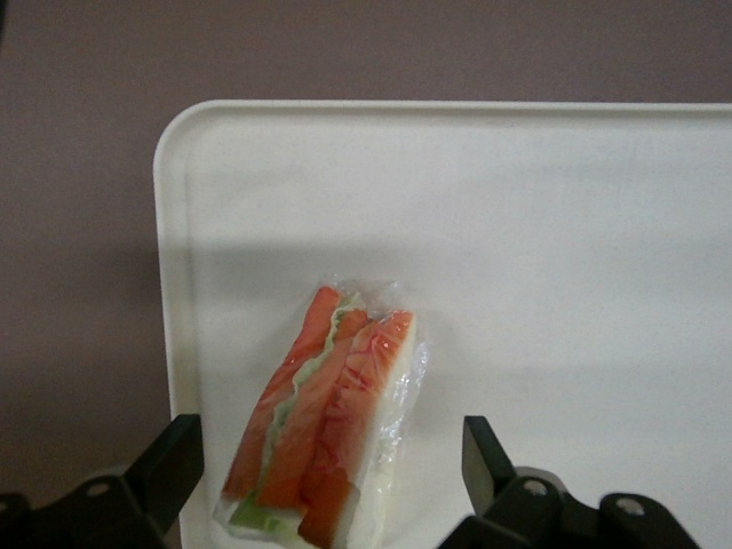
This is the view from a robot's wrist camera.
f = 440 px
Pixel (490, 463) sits 4.6 inches from the camera.
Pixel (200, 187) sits 8.7 inches from the camera.
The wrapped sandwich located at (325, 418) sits 6.4 inches from the camera.
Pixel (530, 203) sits 8.6 inches from the camera.
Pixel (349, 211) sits 8.7 inches from the camera.
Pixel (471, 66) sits 8.3 inches from the camera.
